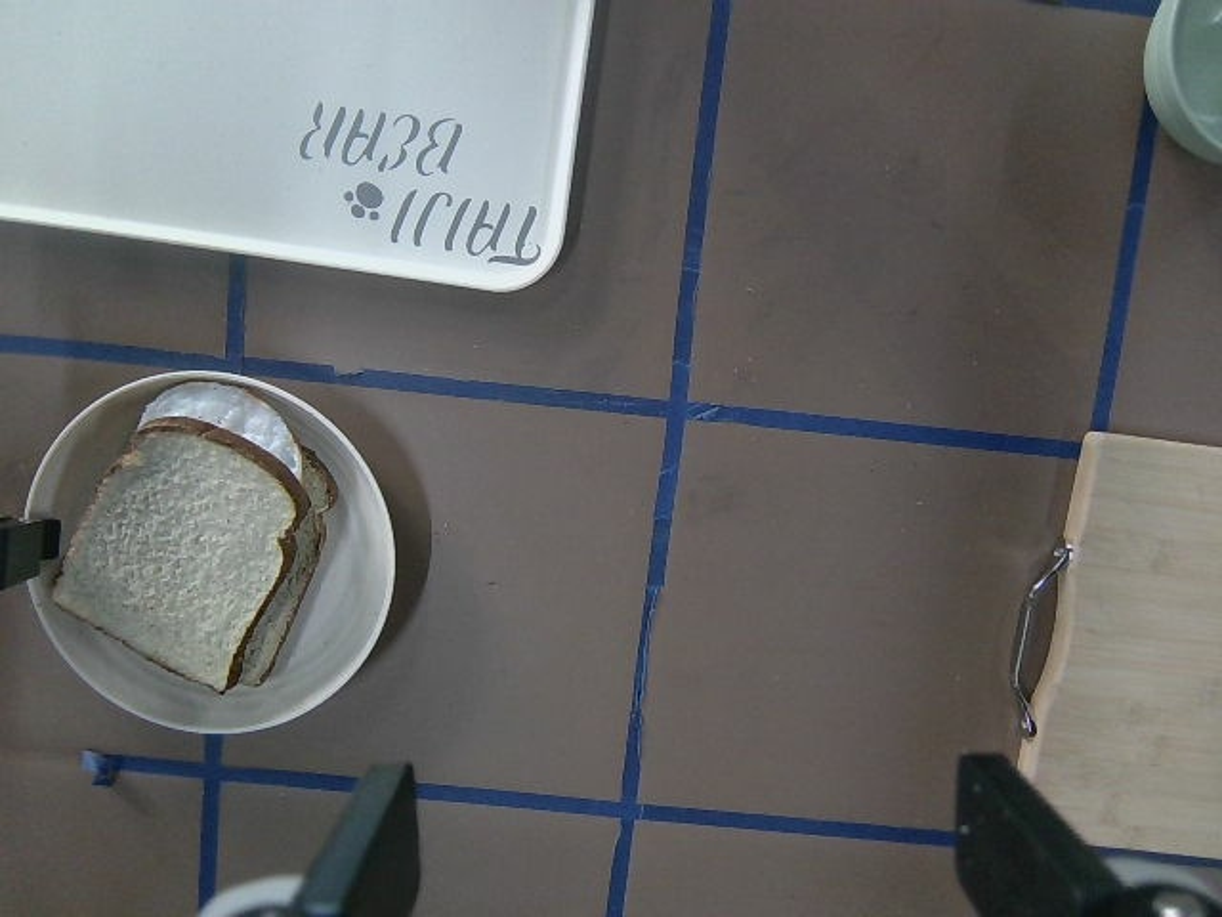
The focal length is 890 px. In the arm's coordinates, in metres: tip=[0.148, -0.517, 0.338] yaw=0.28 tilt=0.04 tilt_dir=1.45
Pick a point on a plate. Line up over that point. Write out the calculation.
Plate: pixel (346, 606)
Going straight down, the gripper lands at: (628, 518)
Offset right in the picture ≈ -0.158 m
Offset up in the picture ≈ -0.045 m
Picture right, in the arm's axes = (cos(yaw), sin(yaw)) = (cos(0.28), sin(0.28)) = (0.961, 0.276)
Picture up, in the arm's axes = (-sin(yaw), cos(yaw)) = (-0.276, 0.961)
Move = offset right × picture right + offset up × picture up = -0.158 × (0.961, 0.276) + (-0.045) × (-0.276, 0.961) = (-0.139, -0.087) m
New position = tip + move = (0.148, -0.517) + (-0.139, -0.087) = (0.009, -0.604) m
Length of the move = √((-0.139)² + (-0.087)²) = 0.164 m
Lined up already (within 0.02 m)? 0.164 ≥ 0.02, so no
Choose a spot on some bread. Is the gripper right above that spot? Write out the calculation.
Bread: pixel (180, 558)
Going straight down, the gripper lands at: (628, 518)
Offset right in the picture ≈ -0.233 m
Offset up in the picture ≈ -0.011 m
Picture right, in the arm's axes = (cos(yaw), sin(yaw)) = (cos(0.28), sin(0.28)) = (0.961, 0.276)
Picture up, in the arm's axes = (-sin(yaw), cos(yaw)) = (-0.276, 0.961)
Move = offset right × picture right + offset up × picture up = -0.233 × (0.961, 0.276) + (-0.011) × (-0.276, 0.961) = (-0.221, -0.075) m
New position = tip + move = (0.148, -0.517) + (-0.221, -0.075) = (-0.073, -0.592) m
Length of the move = √((-0.221)² + (-0.075)²) = 0.233 m
Lined up (within 0.02 m)? 0.233 ≥ 0.02, so no
